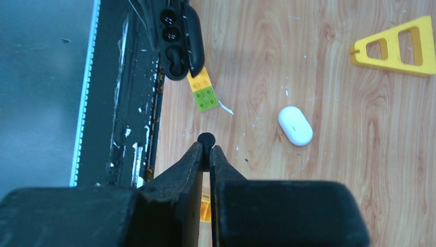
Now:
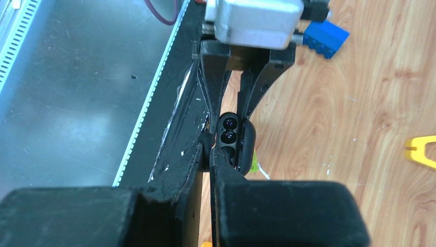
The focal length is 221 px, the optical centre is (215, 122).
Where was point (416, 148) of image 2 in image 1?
[359, 51]
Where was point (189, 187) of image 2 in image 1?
on the gripper
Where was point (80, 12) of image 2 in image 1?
out of view
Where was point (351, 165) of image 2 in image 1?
[307, 81]
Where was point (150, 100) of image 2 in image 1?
[91, 62]
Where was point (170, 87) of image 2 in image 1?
[111, 43]
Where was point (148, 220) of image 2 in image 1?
on the gripper
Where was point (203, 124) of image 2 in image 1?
[154, 74]
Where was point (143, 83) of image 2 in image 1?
[79, 45]
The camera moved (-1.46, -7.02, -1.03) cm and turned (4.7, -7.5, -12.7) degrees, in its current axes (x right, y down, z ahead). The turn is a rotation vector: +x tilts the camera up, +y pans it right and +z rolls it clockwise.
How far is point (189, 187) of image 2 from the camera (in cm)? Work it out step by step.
In image 1: it moves with the camera, so can't triangulate
Depth ≈ 7.9 cm
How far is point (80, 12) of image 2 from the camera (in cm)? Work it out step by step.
In image 1: out of view, so can't triangulate
Depth ≈ 48.3 cm
